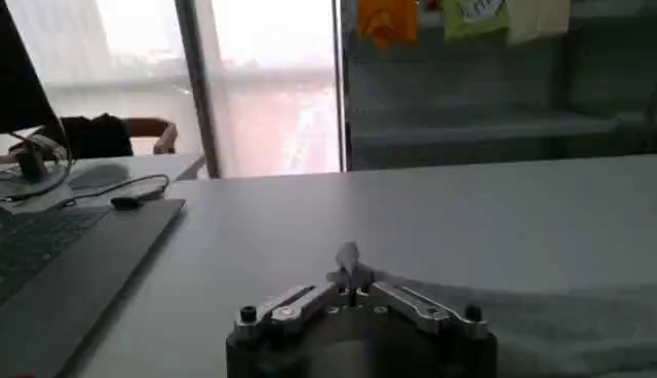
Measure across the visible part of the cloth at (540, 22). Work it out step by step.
Real span ≈ 18.9 cm
Edges: (508, 22), (569, 22)
Apparent span = 569 − 508 = 61 px
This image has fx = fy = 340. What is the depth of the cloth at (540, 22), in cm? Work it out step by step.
Depth = focal length × real span ÷ apparent span = 340 × 18.9 ÷ 61 = 105.3 cm
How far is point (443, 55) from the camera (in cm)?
139.3
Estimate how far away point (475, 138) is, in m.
1.13
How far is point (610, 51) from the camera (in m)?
1.16
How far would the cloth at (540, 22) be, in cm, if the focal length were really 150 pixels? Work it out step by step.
Depth = focal length × real span ÷ apparent span = 150 × 18.9 ÷ 61 = 46.5 cm
